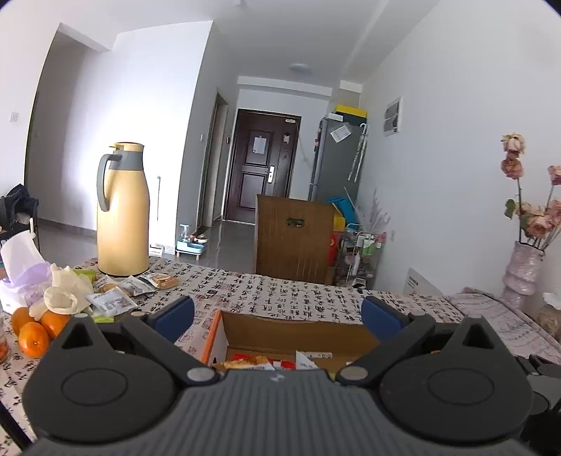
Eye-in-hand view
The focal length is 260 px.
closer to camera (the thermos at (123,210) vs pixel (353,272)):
thermos at (123,210)
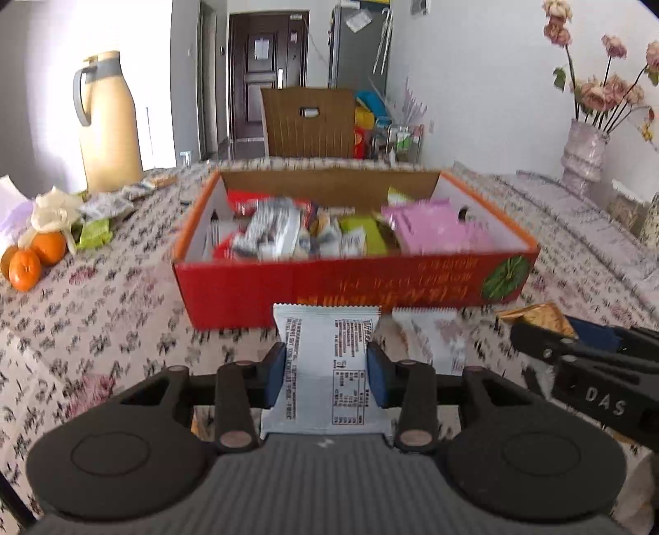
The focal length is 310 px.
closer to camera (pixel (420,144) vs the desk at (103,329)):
desk at (103,329)
